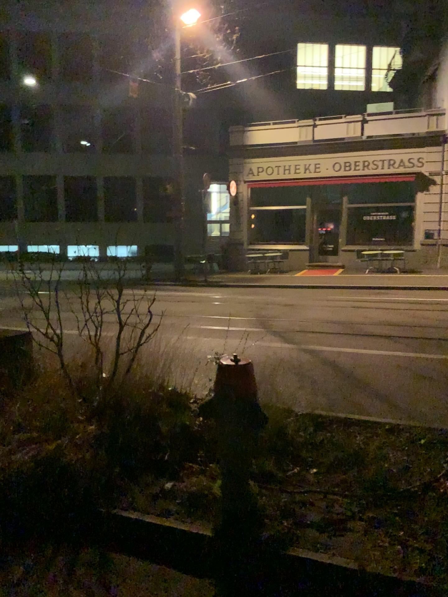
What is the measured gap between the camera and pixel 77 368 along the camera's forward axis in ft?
12.5

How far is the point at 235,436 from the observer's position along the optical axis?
2396 mm

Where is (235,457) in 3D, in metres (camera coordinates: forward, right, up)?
(2.44, 0.06, -0.81)

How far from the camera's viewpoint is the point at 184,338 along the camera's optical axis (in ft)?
12.1

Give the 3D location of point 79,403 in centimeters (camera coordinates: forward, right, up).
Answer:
(344, -99, -77)

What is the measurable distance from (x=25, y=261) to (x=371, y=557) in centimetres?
262

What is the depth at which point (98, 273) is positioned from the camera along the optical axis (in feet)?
11.4

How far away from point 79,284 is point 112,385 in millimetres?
753

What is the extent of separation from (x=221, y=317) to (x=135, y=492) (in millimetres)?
1368

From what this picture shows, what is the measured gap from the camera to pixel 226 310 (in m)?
3.59

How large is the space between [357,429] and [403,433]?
29 cm

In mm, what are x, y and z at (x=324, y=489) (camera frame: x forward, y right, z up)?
(2631, 536, -1046)

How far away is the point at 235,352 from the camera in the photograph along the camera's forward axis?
11.6 ft

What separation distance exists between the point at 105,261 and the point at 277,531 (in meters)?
2.01

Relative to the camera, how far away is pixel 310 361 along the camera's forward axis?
3516 mm

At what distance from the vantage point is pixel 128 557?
233 centimetres

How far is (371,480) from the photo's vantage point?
106 inches
